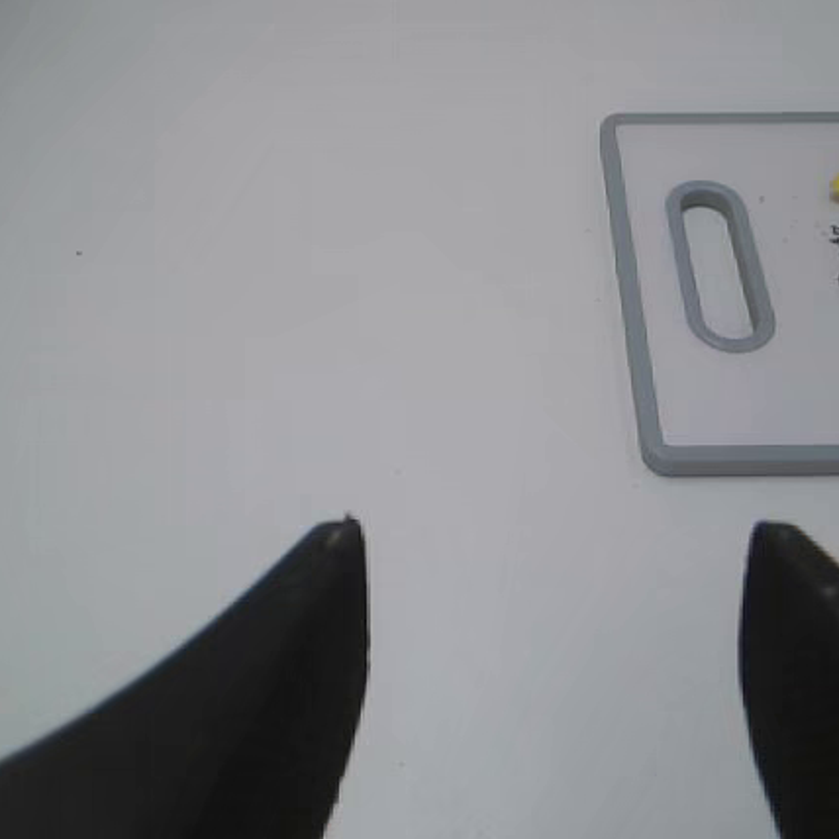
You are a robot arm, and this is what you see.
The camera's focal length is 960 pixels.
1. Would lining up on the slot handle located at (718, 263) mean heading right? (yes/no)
yes
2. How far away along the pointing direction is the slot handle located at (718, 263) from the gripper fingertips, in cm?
35.2 centimeters along the approach axis.
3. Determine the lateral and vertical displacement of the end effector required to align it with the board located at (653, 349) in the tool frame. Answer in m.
Aligning the claw with the board located at (653, 349) in the gripper frame takes 0.049 meters to the right and 0.082 meters down.
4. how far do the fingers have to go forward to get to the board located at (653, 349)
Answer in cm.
Around 30.1 centimeters forward.
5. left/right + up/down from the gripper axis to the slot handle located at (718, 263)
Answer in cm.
Go 8.4 centimeters to the right and 5.6 centimeters down.
